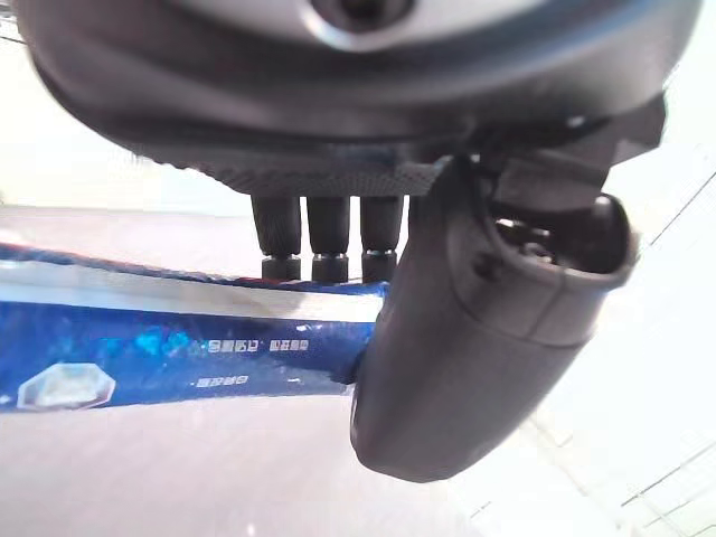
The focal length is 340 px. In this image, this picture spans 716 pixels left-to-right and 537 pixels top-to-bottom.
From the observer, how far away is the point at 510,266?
5.0 cm

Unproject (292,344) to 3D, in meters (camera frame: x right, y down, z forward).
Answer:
(-0.020, 0.019, 0.099)

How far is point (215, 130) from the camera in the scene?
4.9cm

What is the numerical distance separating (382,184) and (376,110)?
23mm

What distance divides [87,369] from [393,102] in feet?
0.280

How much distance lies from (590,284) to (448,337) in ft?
0.076

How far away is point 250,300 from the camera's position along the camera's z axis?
97 mm

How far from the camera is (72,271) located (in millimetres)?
78

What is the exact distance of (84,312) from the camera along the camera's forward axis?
0.075 metres

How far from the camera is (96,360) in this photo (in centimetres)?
7.7

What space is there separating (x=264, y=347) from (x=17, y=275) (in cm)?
5.6

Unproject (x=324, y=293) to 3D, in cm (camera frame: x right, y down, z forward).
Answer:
(-1.2, 0.4, 11.1)

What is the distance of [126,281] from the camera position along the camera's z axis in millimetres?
84

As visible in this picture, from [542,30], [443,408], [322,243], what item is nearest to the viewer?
[542,30]

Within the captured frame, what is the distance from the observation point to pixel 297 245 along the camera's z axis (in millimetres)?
140

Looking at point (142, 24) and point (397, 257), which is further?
point (397, 257)

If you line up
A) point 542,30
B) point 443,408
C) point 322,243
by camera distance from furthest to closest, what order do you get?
point 322,243
point 443,408
point 542,30

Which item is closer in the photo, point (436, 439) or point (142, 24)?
point (142, 24)

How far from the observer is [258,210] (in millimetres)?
122

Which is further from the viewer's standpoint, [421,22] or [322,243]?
[322,243]

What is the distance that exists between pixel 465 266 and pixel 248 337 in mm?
64

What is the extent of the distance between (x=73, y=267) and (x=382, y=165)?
3.02 inches

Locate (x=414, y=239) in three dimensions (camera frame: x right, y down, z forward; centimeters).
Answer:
(1.0, -0.8, 6.5)
